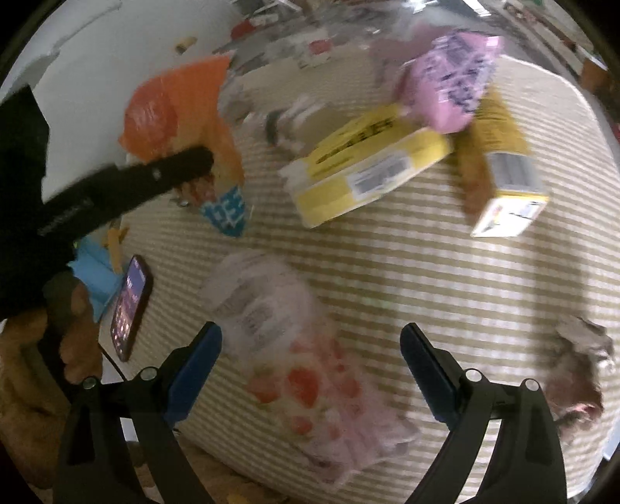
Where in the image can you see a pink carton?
[453,77]

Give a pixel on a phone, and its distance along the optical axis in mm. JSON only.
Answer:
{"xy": [130, 306], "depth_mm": 269}

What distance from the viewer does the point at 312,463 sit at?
13.8cm

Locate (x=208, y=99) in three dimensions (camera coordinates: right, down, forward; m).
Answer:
(-0.059, -0.094, 0.106)

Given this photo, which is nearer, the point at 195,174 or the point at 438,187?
the point at 195,174

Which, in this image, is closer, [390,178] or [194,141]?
[194,141]

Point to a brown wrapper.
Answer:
(577, 371)

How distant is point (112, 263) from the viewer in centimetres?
28.2

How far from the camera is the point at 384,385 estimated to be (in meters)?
0.139

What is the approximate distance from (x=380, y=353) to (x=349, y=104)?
231 millimetres

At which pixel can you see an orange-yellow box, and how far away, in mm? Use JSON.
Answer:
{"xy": [504, 182], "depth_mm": 84}

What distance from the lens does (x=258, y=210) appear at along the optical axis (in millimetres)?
215

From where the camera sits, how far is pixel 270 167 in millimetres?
223

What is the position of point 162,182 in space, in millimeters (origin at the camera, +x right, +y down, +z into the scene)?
(-76, -41, 100)

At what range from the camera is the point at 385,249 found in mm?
161

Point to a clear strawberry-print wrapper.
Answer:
[295,349]

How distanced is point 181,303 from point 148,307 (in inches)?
3.15

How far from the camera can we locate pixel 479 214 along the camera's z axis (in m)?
0.113

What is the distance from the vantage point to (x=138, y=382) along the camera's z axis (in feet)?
0.195

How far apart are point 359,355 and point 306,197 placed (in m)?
0.110

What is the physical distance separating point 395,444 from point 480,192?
17.3cm

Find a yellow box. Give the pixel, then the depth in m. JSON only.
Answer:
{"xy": [367, 167], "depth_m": 0.140}

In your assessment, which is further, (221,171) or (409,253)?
(409,253)
